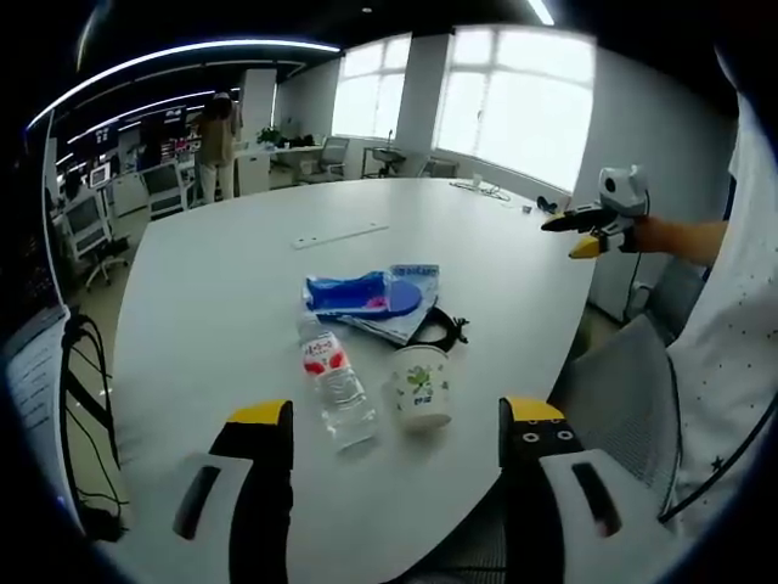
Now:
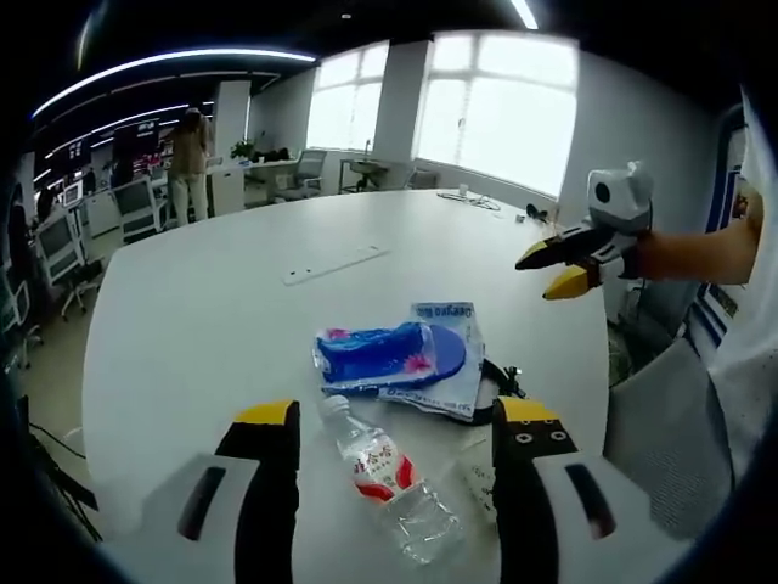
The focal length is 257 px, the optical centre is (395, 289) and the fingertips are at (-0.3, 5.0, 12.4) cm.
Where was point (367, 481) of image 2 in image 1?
[311, 359]
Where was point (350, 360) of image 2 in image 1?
[329, 296]
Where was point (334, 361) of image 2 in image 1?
[316, 296]
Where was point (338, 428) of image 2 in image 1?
[306, 331]
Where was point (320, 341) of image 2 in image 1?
[308, 280]
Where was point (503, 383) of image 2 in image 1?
[450, 329]
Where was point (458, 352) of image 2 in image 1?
[414, 298]
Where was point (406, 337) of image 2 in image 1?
[372, 282]
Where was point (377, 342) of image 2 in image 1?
[349, 284]
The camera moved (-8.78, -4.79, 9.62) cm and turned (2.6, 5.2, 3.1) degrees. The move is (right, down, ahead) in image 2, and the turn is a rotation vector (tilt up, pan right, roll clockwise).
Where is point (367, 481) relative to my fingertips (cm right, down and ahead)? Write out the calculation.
Match in image 1: (311, 359)
Lens distortion: too large to triangulate
Depth by eye ≈ 14.9 cm
Right of the camera ≈ -2.1 cm
Down from the camera ≈ 14.1 cm
From the fingertips = (right, down, depth) - fingertips = (-2.1, 14.1, 14.9) - (-0.3, 5.0, 12.4) = (-1.8, 9.1, 2.5) cm
If I closed now, would that point be between the fingertips? no
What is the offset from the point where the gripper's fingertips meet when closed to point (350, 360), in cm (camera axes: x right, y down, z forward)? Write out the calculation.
Match in image 1: (329, 296)
Lens distortion: small
With the camera's turn undone = (329, 296) rotated by (-2.6, -5.2, -3.1) degrees = (304, 312)
Disparity in y = 312 - 360 = -48 px
Pixels from centre = 312 - 289 = 23 px
Depth = (focal length · move down - pixels from centre · move ahead) / disparity = (257 · (-4.79) - 23 · 9.62) / (-48) = (-1231.03 - 221.26) / (-48) = -1452.29 / (-48) = 30.3 cm
Right of the camera ≈ -5.5 cm
Down from the camera ≈ 8.7 cm
From the fingertips = (right, down, depth) - fingertips = (-5.5, 8.7, 30.3) - (-0.3, 5.0, 12.4) = (-5.2, 3.7, 17.9) cm
If I closed now, would that point be between the fingertips? no
